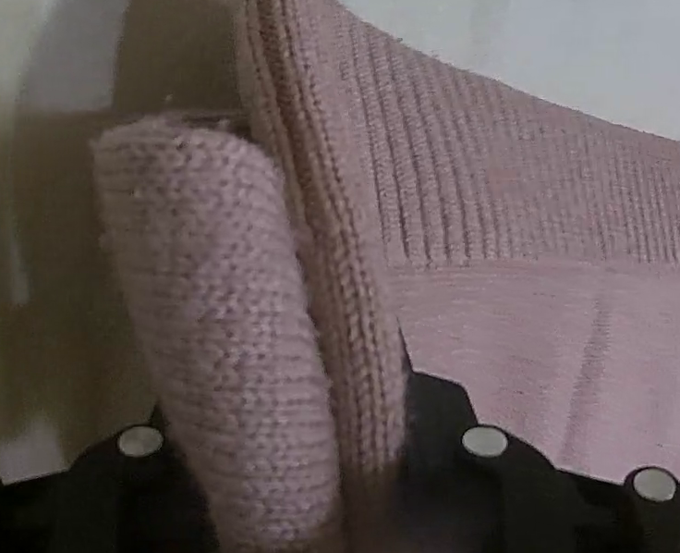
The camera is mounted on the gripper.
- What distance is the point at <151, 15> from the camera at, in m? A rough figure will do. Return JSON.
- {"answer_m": 0.12}
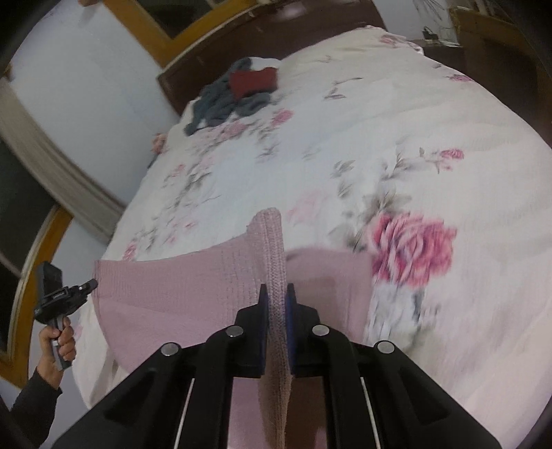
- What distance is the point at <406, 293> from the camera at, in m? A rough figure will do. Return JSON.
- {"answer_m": 0.19}
